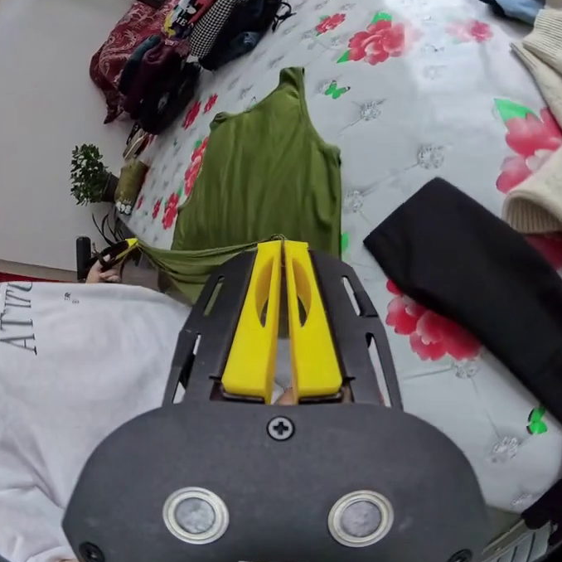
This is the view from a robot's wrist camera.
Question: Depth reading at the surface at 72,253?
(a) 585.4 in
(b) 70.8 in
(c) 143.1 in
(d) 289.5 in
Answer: b

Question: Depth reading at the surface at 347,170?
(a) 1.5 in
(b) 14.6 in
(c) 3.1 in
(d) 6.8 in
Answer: b

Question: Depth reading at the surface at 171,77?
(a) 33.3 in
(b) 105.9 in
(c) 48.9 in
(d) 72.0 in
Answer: a

